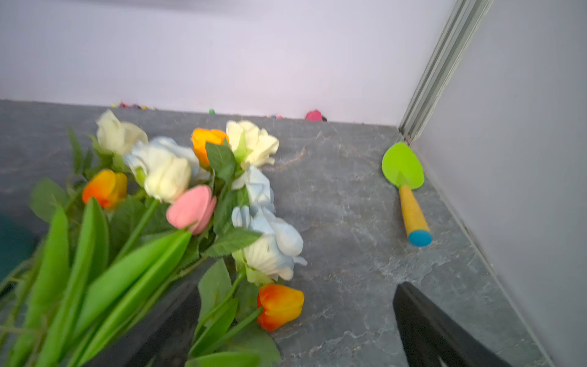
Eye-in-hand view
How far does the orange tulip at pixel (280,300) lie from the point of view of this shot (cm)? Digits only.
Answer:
18.0
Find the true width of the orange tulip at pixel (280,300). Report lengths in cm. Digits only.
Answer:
4.0
